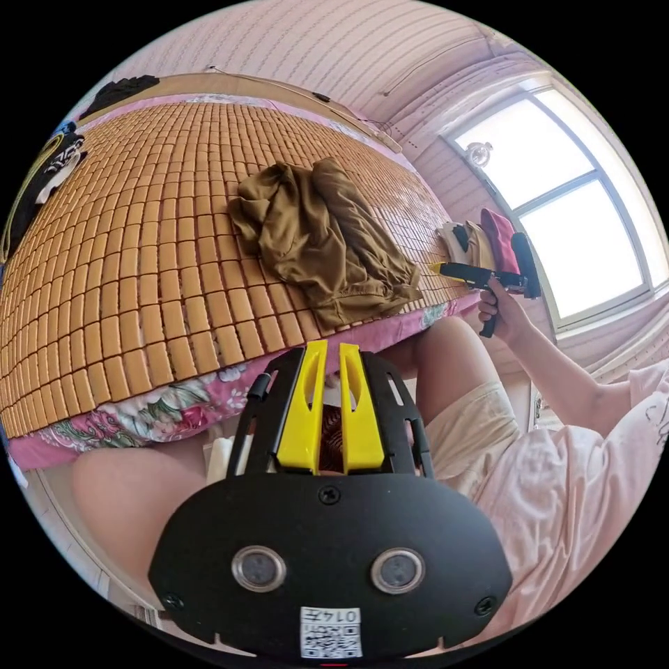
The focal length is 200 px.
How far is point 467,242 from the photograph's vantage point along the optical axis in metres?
0.66

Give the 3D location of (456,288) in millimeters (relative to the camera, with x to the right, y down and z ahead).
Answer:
(448, -198, 647)

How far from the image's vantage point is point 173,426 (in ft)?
0.54

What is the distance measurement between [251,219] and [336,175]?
0.641 ft

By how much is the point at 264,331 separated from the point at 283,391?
155 millimetres

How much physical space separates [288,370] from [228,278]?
18.2 centimetres

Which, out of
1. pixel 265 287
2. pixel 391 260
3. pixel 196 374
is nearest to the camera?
pixel 196 374

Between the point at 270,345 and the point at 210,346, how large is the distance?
6.8 cm

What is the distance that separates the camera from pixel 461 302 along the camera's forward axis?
684mm

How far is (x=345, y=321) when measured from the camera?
29.0 centimetres

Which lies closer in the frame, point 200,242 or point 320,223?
point 200,242

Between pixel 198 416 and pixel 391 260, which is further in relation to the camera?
pixel 391 260

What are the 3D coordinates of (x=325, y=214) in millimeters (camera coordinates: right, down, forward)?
(-21, -213, 290)

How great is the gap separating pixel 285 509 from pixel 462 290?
0.86 metres

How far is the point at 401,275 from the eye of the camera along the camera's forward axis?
0.40 m

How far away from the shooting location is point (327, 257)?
0.27 m

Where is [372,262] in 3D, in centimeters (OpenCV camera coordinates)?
(6.0, -13.7, 32.2)

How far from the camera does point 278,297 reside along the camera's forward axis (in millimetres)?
243

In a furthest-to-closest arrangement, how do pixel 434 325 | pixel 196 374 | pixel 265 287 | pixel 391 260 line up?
pixel 434 325 → pixel 391 260 → pixel 265 287 → pixel 196 374

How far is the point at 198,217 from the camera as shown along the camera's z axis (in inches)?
7.77

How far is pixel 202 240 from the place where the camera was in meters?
0.20

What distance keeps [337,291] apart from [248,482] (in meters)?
0.26
